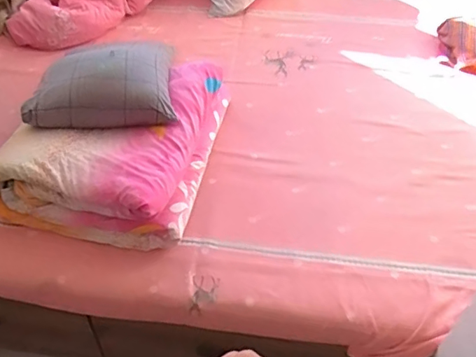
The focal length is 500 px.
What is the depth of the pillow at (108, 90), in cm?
128.0
